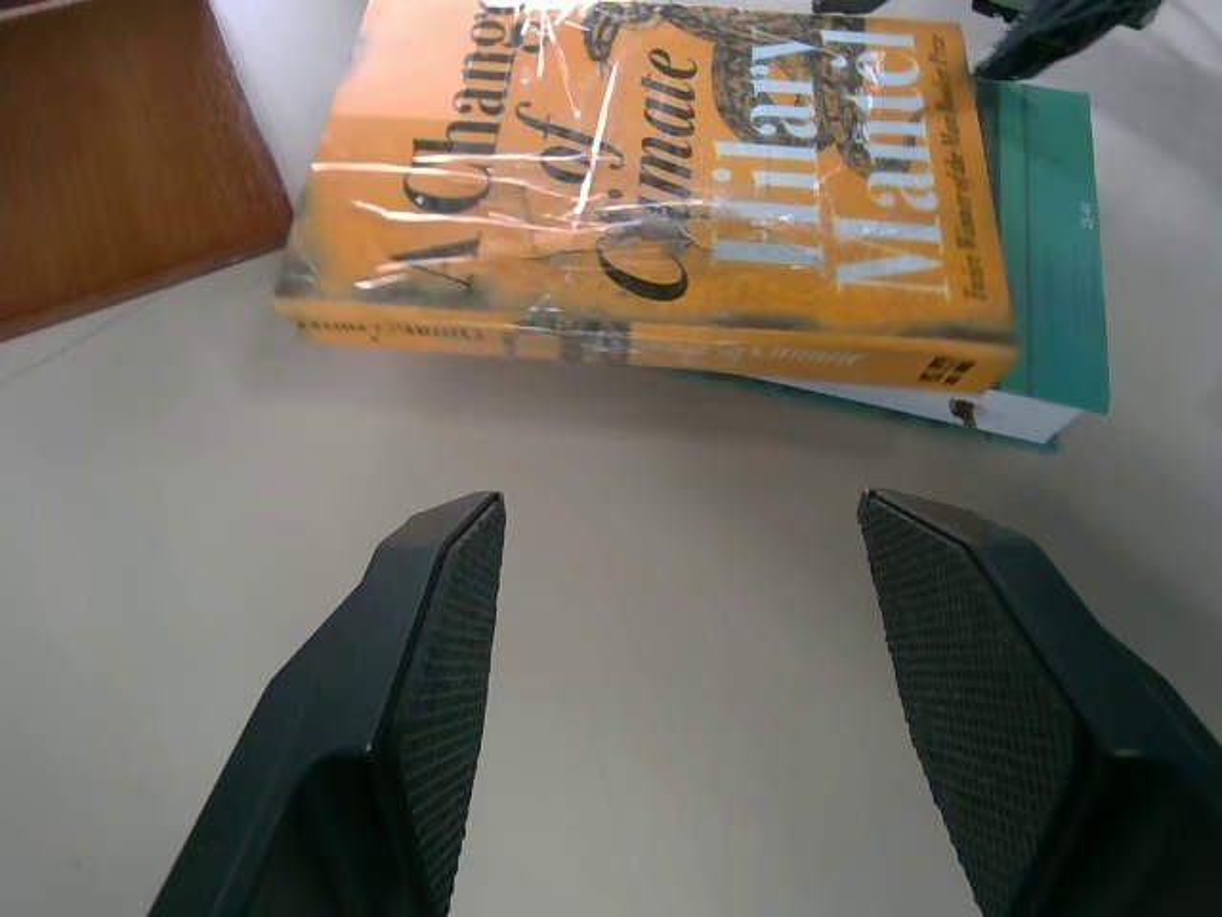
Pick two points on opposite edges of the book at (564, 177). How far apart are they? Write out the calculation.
Real size ≈ 24.1 cm
Endpoints: (317, 159), (991, 209)
Size in pixels = √((991 − 317)² + (209 − 159)²) = 676 px
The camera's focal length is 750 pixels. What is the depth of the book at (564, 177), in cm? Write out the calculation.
Depth = focal length × real size ÷ size in pixels = 750 × 24.1 ÷ 676 = 26.7 cm
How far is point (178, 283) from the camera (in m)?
0.315
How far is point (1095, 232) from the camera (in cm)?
28.8
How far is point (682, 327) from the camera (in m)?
0.240
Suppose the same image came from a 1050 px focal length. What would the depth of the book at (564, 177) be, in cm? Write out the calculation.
Depth = focal length × real size ÷ size in pixels = 1050 × 24.1 ÷ 676 = 37.4 cm
